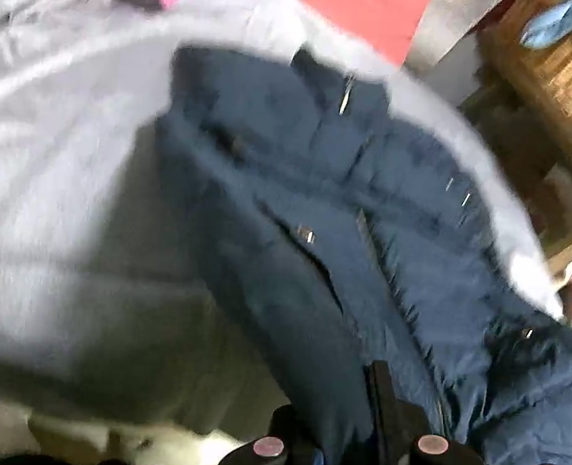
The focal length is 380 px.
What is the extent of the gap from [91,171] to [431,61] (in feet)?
4.02

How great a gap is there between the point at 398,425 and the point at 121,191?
0.953ft

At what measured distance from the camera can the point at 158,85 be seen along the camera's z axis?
0.40m

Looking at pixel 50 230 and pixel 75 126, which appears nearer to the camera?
pixel 50 230

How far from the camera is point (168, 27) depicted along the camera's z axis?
1.627 feet

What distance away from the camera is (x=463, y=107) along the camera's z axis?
1324mm

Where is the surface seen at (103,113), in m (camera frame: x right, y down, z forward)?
(-0.186, -0.122, 0.343)

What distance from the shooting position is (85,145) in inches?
12.32

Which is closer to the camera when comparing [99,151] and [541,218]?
[99,151]

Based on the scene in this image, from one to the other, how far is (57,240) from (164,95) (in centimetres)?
21.3

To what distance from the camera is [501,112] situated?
128.7cm

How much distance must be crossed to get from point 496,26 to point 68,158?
1.19 m

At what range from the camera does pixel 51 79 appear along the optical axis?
1.096 feet

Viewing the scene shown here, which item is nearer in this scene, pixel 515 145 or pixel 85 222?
pixel 85 222

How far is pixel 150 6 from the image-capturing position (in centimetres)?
51.8

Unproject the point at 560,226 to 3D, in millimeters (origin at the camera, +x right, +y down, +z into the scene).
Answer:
(783, -39, 902)

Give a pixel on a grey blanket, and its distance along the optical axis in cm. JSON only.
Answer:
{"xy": [32, 170], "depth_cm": 27.3}

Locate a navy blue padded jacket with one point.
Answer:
[375, 233]

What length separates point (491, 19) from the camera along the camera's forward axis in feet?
3.33
